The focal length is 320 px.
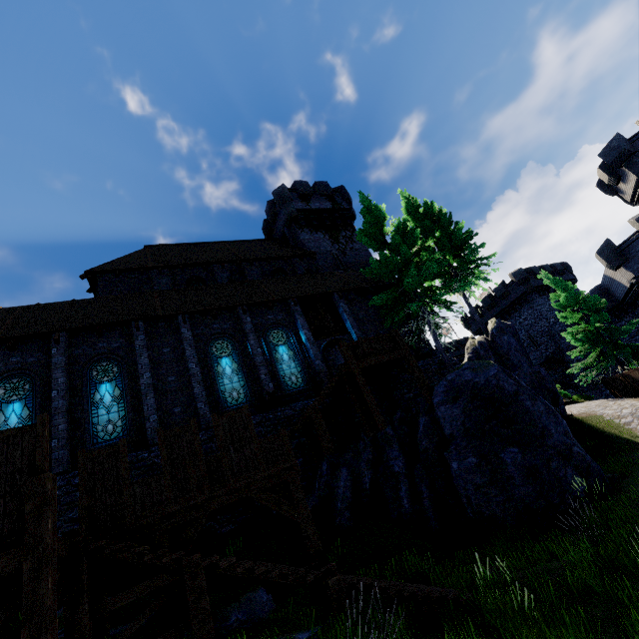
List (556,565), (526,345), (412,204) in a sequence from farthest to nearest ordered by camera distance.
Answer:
(526,345) > (412,204) > (556,565)

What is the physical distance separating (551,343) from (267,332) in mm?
36844

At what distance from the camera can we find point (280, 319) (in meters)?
18.0

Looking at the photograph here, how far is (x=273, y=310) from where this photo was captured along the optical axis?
720 inches

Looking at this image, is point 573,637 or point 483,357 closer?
point 573,637

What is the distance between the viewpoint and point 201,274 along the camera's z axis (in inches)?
865

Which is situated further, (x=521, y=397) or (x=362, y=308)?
(x=362, y=308)

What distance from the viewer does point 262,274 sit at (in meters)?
23.6

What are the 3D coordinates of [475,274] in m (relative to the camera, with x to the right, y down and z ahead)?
(10.50, -3.05, 21.47)

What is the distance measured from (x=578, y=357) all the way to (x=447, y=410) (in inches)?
1245

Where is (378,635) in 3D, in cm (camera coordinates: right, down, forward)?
(127, 676, 683)

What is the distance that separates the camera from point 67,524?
10312 millimetres

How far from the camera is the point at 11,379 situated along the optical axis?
41.8 ft

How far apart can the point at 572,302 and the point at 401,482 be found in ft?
69.2

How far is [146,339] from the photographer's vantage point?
1516 cm

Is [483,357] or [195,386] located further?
[483,357]

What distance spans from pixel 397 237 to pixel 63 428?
17.3 m

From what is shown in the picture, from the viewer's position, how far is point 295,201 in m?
28.8

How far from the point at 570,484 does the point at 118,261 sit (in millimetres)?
26511

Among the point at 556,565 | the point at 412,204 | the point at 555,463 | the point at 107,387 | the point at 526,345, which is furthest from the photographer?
the point at 526,345

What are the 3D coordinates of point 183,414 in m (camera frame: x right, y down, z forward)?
(-5.88, 4.11, 13.77)

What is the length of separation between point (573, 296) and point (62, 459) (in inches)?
1252

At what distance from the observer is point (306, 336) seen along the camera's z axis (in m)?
17.4
